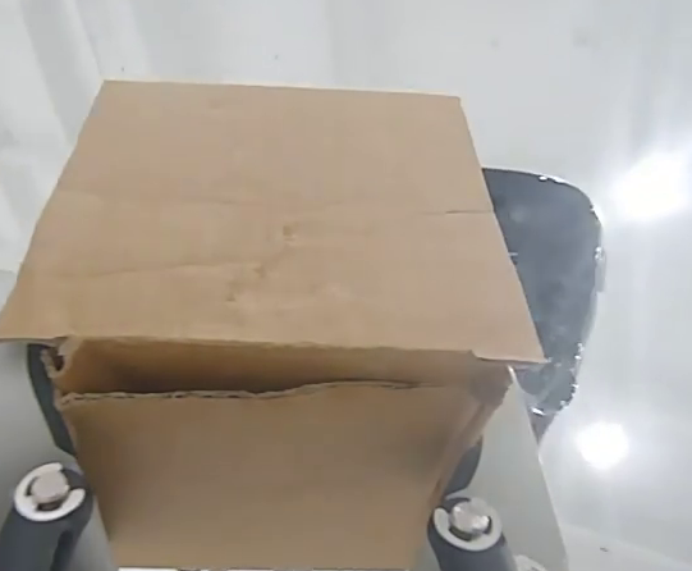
<question>Give me the depth of the carton @ (261, 366).</question>
<answer>9.5 centimetres.</answer>
<question>Can you tell how far pixel (422, 391) is from the camera?</question>
<answer>9.9 centimetres.</answer>
<question>How far apart are the carton @ (261, 366) and pixel (23, 522) in real space, point to point?</question>
<answer>4.1 centimetres.</answer>
